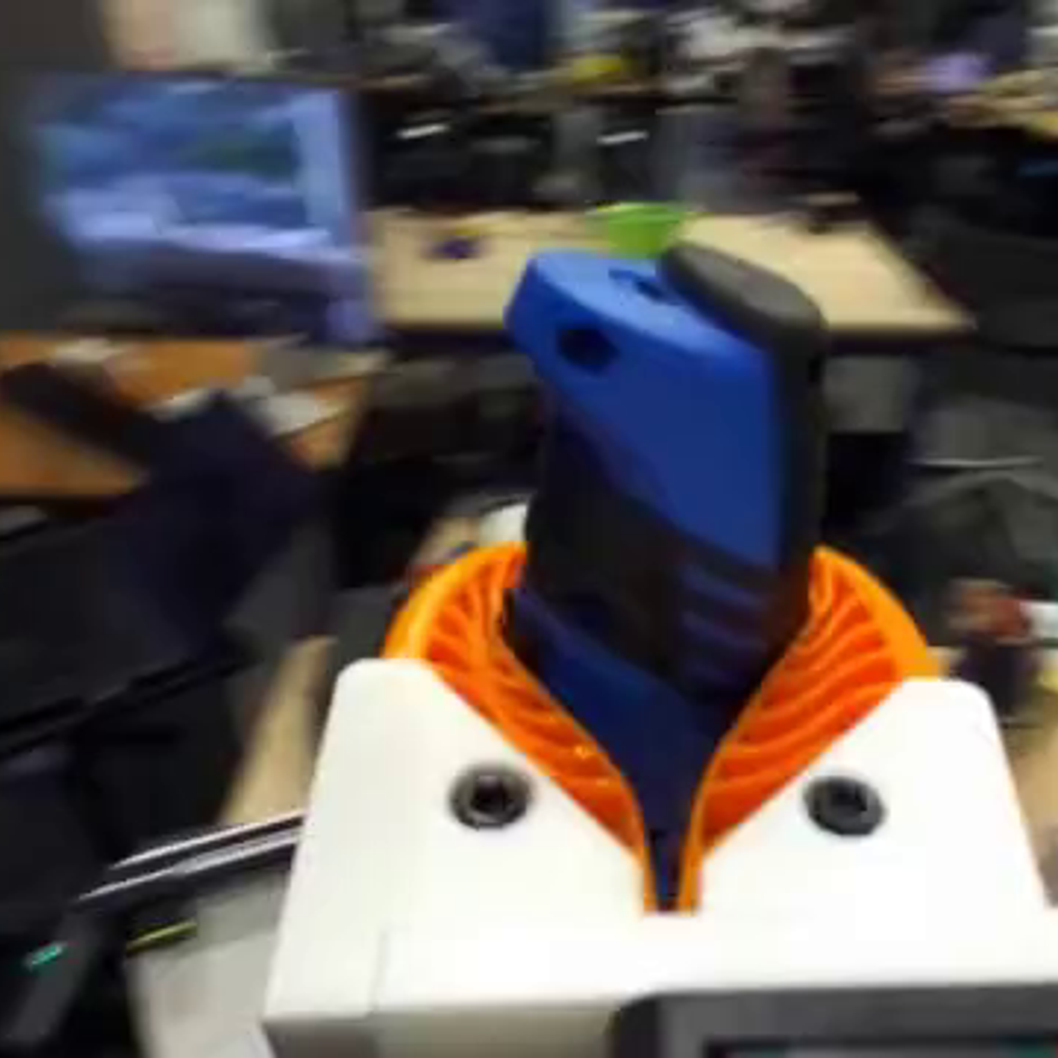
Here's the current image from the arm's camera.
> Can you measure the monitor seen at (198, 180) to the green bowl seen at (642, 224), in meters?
around 1.301 m
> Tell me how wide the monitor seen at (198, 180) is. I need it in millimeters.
around 314 mm
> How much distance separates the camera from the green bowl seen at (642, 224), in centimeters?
around 260.3 cm
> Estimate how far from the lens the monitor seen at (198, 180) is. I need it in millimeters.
around 1487 mm
